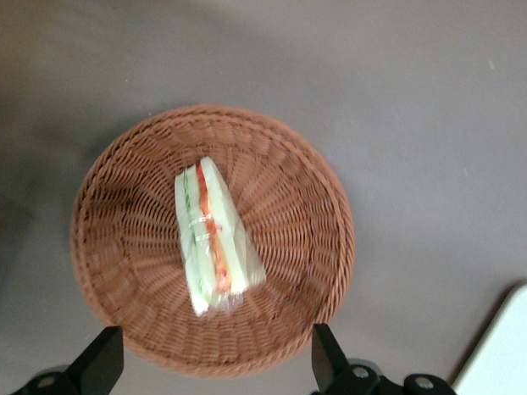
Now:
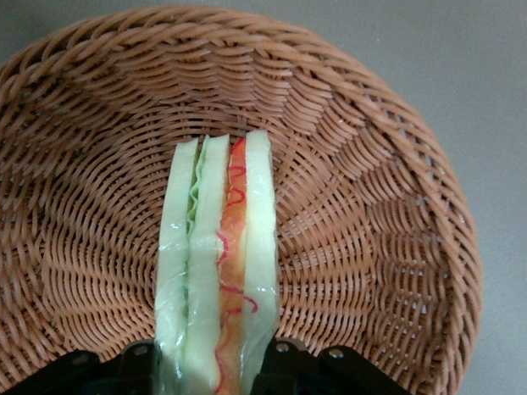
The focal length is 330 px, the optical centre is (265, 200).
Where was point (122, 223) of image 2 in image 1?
[163, 226]
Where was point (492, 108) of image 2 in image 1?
[325, 90]
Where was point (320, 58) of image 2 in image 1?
[219, 112]
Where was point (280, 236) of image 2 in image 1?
[243, 200]
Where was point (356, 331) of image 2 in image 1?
[305, 233]
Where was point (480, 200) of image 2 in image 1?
[342, 138]
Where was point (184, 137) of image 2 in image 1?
[175, 170]
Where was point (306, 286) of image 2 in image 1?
[268, 220]
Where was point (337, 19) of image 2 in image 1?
[226, 80]
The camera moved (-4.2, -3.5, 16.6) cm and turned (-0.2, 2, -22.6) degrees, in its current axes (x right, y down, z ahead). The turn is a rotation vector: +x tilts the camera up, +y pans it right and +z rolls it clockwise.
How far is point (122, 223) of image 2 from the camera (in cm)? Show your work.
Match in image 1: (163, 226)
Lens distortion: small
With the camera's turn undone = (163, 226) rotated by (0.2, -2, 22.6) degrees = (149, 181)
Shift in y = 181 - 223 = -42 px
Pixels from centre = 181 - 200 = -19 px
Depth = (focal length × move down - pixels from centre × move ahead) / shift = (330 × (-3.5) - (-19) × 16.6) / (-42) = (-1155 - (-315.4)) / (-42) = -839.6 / (-42) = 20.0 cm
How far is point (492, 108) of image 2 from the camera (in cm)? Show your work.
Match in image 1: (325, 90)
Lens distortion: small
With the camera's turn undone = (325, 90) rotated by (0.2, -2, 22.6) degrees = (351, 119)
Shift in x = 351 - 492 = -141 px
Pixels from centre = 351 - 265 = 86 px
Depth = (focal length × move right - pixels from centre × move ahead) / shift = (330 × (-4.2) - 86 × 16.6) / (-141) = (-1386 - 1427.6) / (-141) = -2813.6 / (-141) = 20.0 cm
